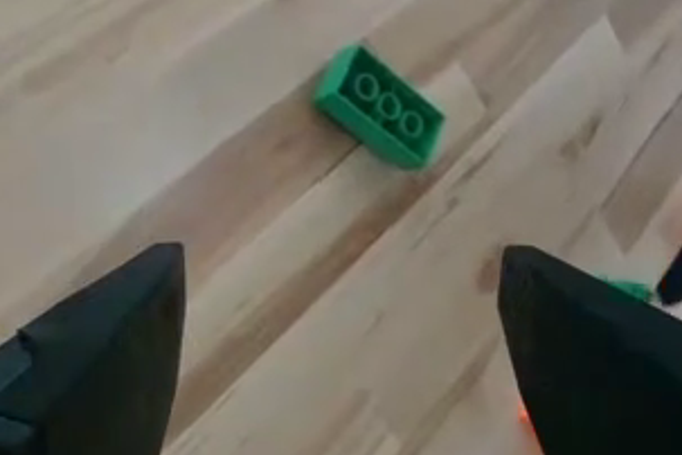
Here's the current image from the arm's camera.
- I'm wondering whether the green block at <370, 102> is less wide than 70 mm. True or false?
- True
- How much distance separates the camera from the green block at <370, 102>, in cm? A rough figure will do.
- About 37 cm
